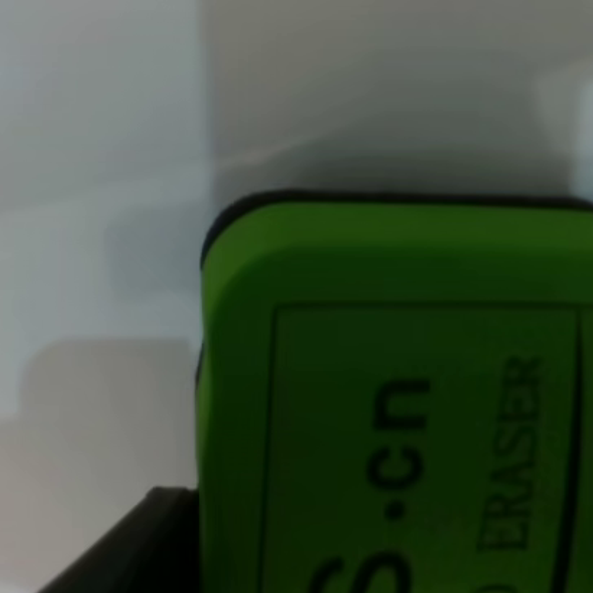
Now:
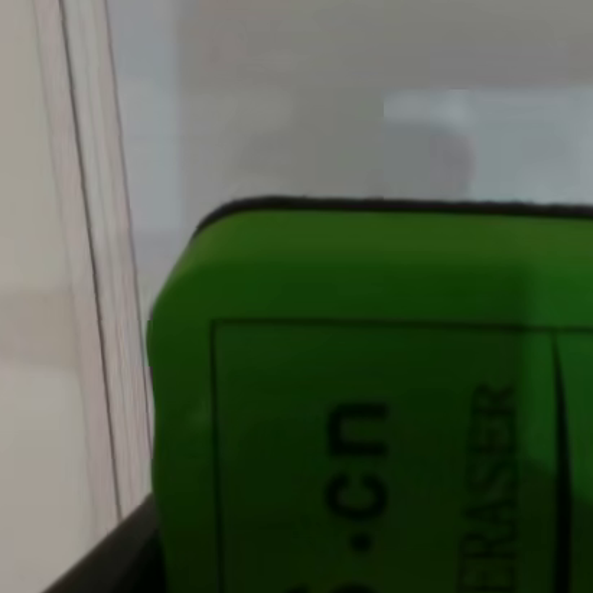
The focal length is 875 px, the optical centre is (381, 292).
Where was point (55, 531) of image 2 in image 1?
out of view
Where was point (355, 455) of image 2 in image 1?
moved
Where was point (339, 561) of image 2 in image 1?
moved
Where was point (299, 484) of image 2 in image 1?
moved
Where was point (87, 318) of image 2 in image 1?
out of view
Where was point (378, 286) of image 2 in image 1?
moved
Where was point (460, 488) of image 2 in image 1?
moved
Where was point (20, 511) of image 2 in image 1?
out of view
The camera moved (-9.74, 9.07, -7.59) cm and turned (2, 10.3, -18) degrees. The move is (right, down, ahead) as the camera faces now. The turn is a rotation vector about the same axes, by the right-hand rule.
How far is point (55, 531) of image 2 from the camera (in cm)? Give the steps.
Same point in image 1: out of view, so can't triangulate
Depth by eye ≈ 27.1 cm
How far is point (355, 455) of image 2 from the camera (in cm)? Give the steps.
Same point in image 1: it moved, so can't triangulate
Depth by eye ≈ 8.8 cm
